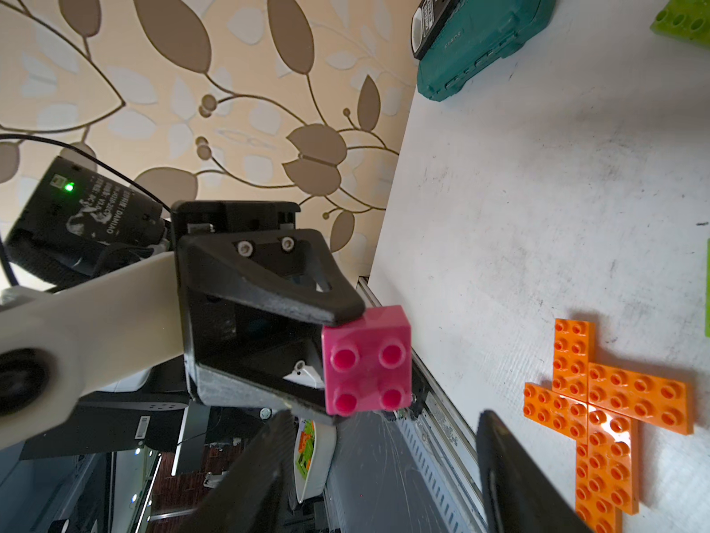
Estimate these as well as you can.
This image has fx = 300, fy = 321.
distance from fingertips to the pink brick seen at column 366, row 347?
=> 2.5 cm
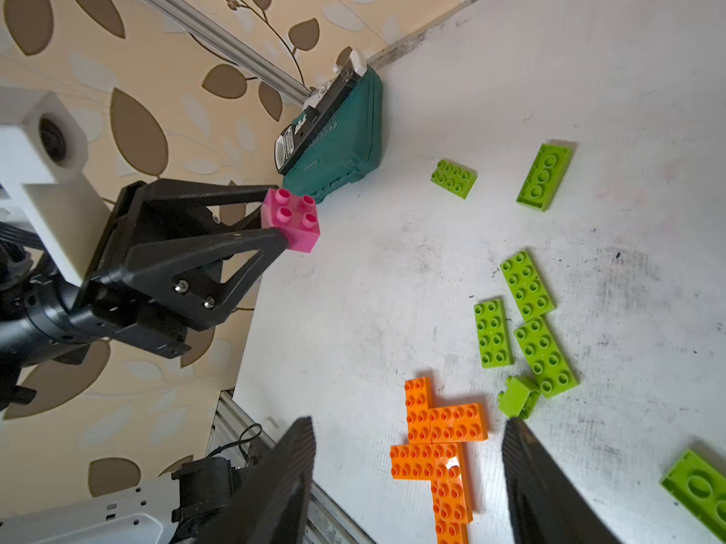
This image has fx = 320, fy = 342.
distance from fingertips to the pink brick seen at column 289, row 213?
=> 17.3 cm
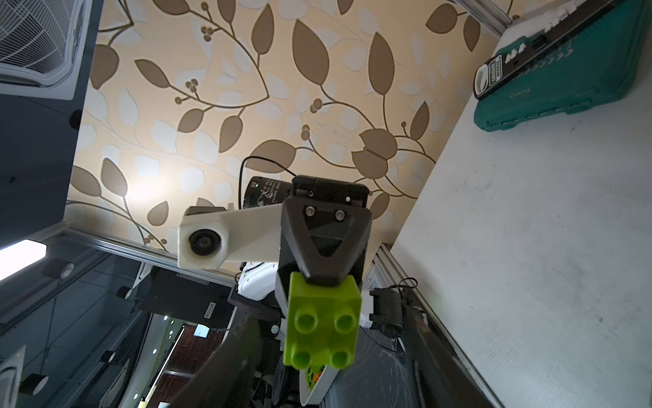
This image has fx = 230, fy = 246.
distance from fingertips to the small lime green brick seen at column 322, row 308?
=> 1.2 cm
